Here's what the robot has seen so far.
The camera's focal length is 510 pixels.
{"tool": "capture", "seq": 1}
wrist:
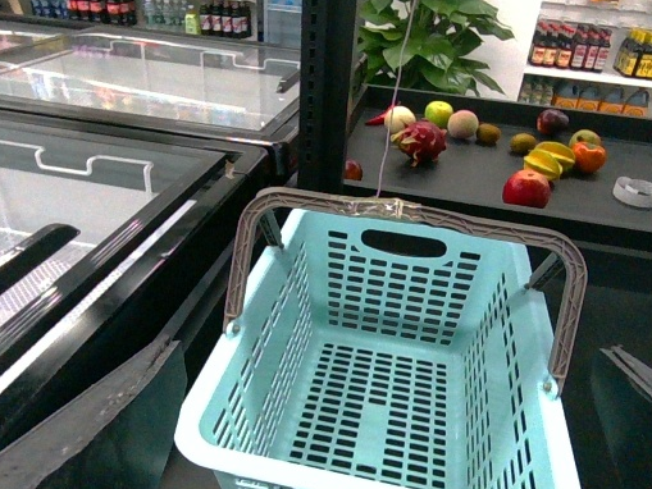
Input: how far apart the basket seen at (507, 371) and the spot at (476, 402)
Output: 0.10m
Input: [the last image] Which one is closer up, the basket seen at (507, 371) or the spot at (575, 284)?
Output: the spot at (575, 284)
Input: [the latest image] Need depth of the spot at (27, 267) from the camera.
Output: 0.59m
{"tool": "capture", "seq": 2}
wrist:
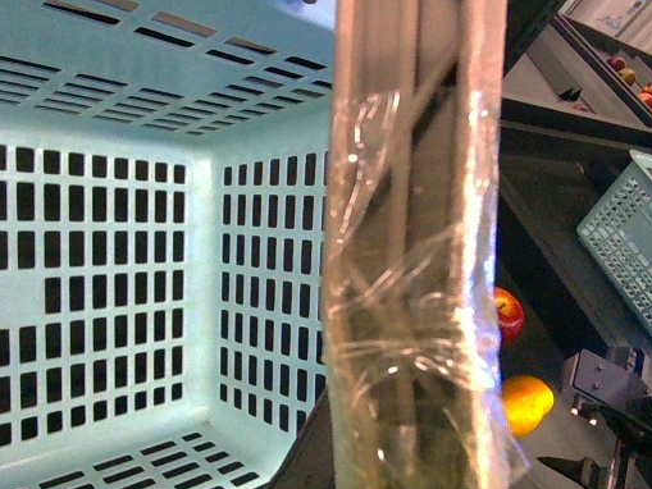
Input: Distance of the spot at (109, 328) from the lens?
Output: 0.33m
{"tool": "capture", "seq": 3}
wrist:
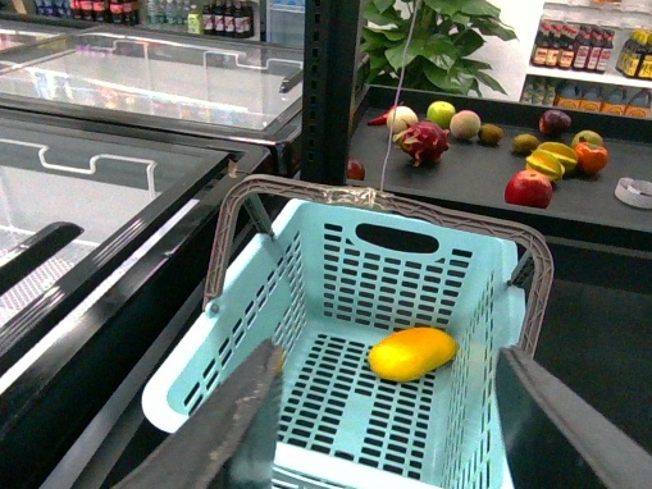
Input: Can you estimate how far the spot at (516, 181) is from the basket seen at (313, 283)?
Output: 0.60m
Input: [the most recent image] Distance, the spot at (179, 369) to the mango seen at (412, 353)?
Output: 0.32m
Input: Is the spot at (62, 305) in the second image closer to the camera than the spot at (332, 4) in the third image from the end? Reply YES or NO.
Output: YES
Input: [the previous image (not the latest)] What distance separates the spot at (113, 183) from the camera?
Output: 0.32m
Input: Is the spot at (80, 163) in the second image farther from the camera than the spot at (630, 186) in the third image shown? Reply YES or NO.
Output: NO
